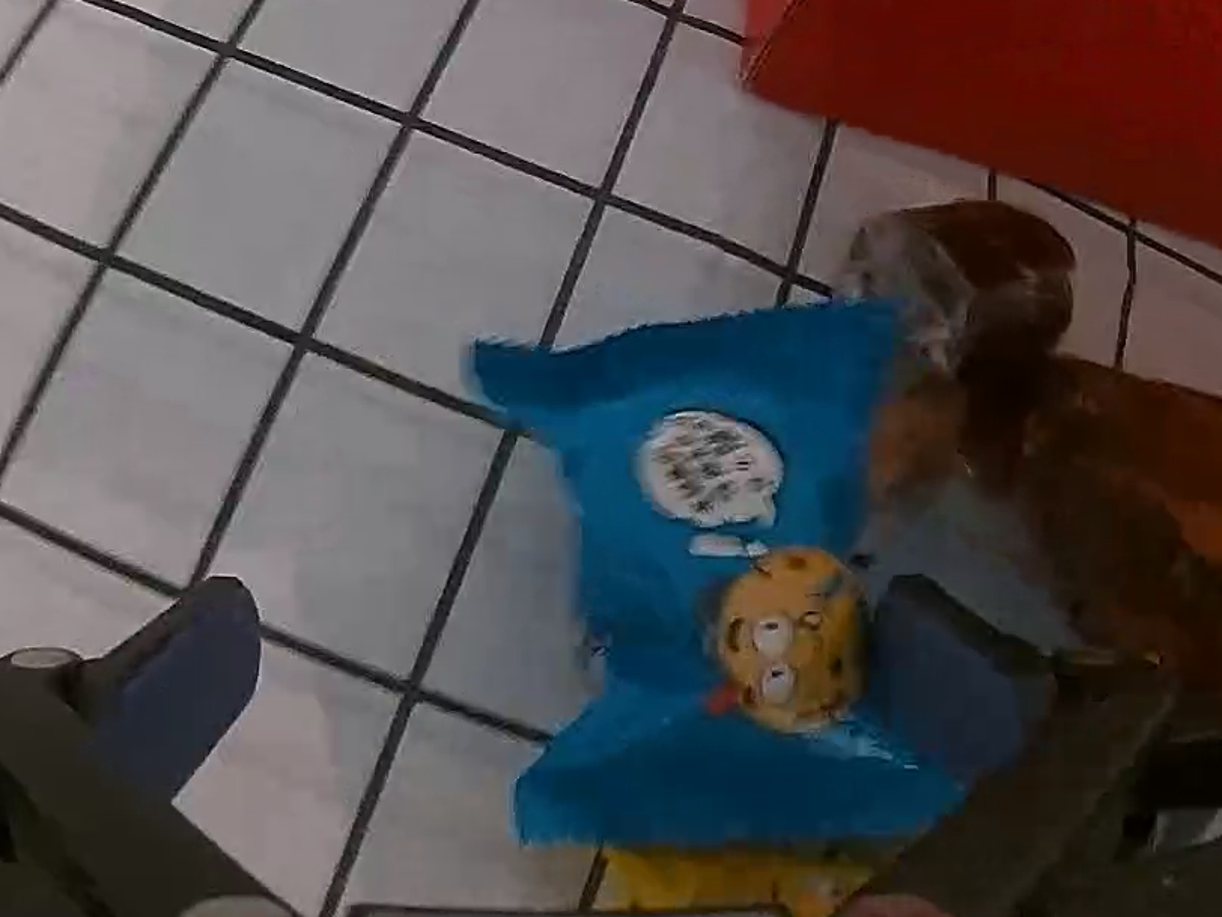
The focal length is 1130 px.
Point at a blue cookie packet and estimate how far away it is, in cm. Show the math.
Location: (709, 446)
Edges: (688, 323), (742, 842)
Size in pixels = √((742 - 688)² + (842 - 323)²) = 522 px
Actual size ≈ 7.7 cm
Distance = focal length × actual size / size in pixels = 1130 × 7.7 / 522 = 16.7 cm
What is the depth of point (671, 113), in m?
0.216
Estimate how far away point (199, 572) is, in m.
0.169
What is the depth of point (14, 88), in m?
0.190
